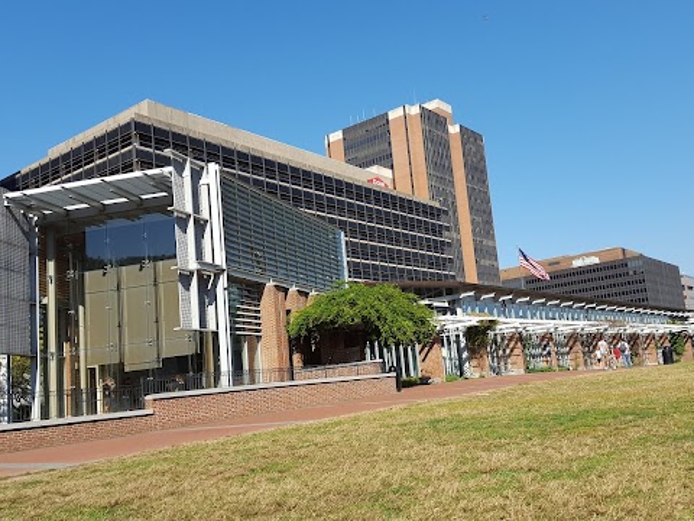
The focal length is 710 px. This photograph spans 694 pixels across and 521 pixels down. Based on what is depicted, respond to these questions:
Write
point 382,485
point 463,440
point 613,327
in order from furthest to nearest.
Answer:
point 613,327 > point 463,440 > point 382,485

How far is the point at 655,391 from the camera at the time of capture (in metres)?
14.0

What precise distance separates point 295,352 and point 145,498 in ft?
72.3

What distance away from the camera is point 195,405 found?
63.7ft

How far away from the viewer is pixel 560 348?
54215 mm

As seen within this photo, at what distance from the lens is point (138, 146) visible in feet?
219

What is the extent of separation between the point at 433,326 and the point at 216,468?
73.2 ft

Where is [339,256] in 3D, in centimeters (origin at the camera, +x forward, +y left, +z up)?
(3772, 41, 19)

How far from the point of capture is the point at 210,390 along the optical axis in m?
20.0

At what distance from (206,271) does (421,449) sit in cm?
1544

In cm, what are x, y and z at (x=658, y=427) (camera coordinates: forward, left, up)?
(832, -375, -201)

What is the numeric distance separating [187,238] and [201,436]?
9.62m

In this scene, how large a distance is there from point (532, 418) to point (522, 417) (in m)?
0.44

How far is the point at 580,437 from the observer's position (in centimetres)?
809

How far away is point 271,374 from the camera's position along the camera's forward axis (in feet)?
83.0

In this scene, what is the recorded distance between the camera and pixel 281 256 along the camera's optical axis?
29.6m

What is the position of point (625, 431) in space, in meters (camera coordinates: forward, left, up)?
(8.21, -3.29, -2.03)

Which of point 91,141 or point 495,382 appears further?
point 91,141

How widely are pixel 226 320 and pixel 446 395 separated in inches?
299

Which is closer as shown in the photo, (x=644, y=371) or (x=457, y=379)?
(x=644, y=371)

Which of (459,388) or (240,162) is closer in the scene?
(459,388)

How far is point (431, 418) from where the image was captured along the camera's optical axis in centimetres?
1285

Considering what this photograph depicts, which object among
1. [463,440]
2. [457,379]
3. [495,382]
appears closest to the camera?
[463,440]
